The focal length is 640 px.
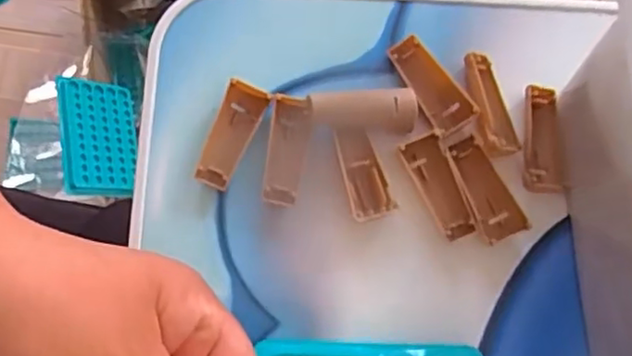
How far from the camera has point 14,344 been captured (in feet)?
0.66

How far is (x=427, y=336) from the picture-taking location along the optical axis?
285mm

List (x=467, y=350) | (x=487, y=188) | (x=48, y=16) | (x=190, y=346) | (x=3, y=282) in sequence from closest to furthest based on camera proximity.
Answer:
(x=3, y=282) → (x=190, y=346) → (x=467, y=350) → (x=487, y=188) → (x=48, y=16)

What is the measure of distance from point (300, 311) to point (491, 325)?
0.08m

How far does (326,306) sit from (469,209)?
0.254 ft

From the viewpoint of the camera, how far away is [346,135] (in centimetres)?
29.9

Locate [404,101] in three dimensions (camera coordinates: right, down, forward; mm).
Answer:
(41, -36, 301)

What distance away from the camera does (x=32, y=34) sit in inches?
33.85

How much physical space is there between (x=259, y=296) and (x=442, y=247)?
8.5 cm

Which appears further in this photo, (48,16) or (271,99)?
(48,16)

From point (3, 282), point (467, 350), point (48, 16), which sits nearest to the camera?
point (3, 282)

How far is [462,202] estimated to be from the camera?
0.965 ft

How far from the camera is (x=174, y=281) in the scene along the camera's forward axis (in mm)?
237

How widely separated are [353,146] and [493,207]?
7.1cm

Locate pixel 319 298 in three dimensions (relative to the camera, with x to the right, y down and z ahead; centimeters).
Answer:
(0.1, 5.4, 29.0)

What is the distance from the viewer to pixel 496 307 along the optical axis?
0.29m

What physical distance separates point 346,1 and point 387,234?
4.63 inches

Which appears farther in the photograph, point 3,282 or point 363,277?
point 363,277

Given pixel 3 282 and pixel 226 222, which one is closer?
pixel 3 282

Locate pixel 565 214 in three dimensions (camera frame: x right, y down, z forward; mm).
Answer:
(117, 17, 309)

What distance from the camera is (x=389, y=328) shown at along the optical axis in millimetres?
286

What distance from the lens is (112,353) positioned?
0.671 feet

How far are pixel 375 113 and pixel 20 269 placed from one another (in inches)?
6.57
